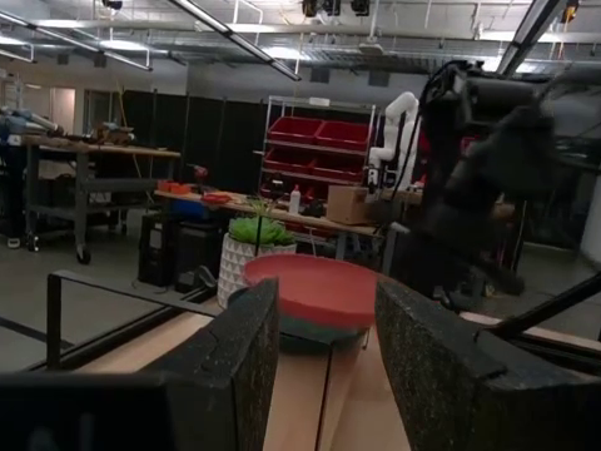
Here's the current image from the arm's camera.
Prompt: For this image, determine the depth of the surface at [371, 216]. Give it in cm. No need to be exact.
Response: 290 centimeters.

Prompt: How far into the scene is the surface at [209, 79], counting from the camera? Give it in cm. No need to be exact.
Response: 506 centimeters.

Prompt: Need depth of the surface at [107, 193] from the camera. Give it in cm. No need to be exact.
Response: 385 centimeters.

Prompt: distance from camera to the surface at [374, 401]? Give it in cm. No need to be exact.
Response: 50 centimeters.

Prompt: Tell me how far into the scene the surface at [590, 41] sits, measured from the camera. Give it in cm. No need to be exact.
Response: 361 centimeters.

Prompt: Checking: how far is the surface at [248, 50] from my camera right now? Give it in cm. No need to be exact.
Response: 486 centimeters.

Prompt: how far away is the surface at [223, 174] from the camera in this shot
Give it in cm. No need to be exact.
Response: 456 centimeters.

